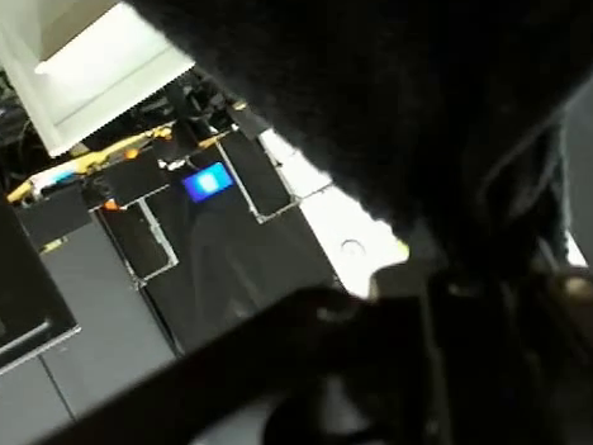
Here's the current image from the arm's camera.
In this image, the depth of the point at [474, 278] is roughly 13.2 centimetres.
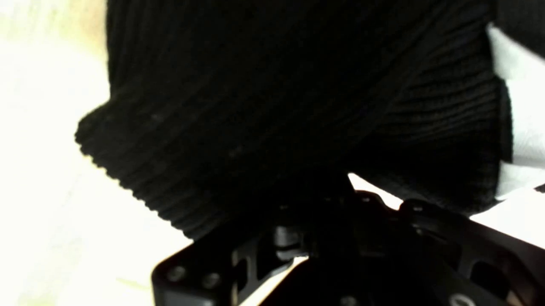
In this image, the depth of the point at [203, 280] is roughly 8.5 centimetres.
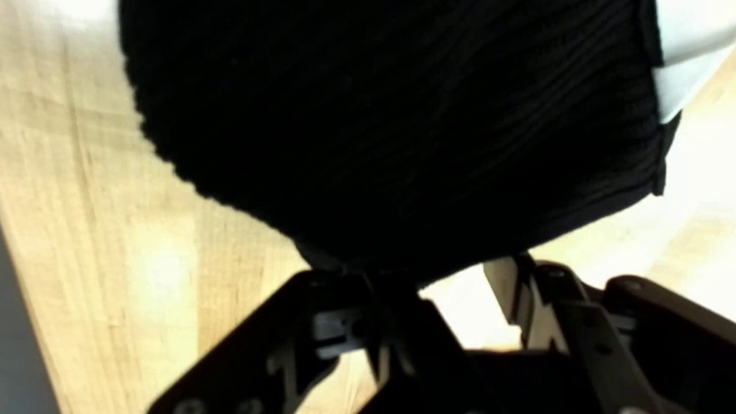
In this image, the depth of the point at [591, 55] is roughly 12.8 centimetres.
